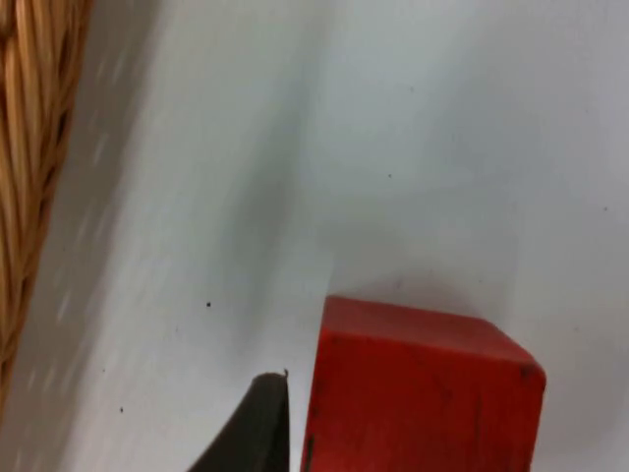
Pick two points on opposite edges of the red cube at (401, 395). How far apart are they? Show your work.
Physical size ≈ 4.9 cm
Opposite edges: (313, 383), (539, 416)
Apparent size = sqrt((539 - 313)^2 + (416 - 383)^2) = 228 px
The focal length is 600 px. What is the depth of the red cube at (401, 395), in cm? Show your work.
Distance from the camera = focal length * physical size / apparent size = 600 * 4.9 / 228 = 12.9 cm
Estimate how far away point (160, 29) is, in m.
0.177
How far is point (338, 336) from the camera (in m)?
0.131
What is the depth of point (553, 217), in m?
0.176
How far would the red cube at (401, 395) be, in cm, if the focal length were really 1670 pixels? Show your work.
Distance from the camera = focal length * physical size / apparent size = 1670 * 4.9 / 228 = 35.9 cm
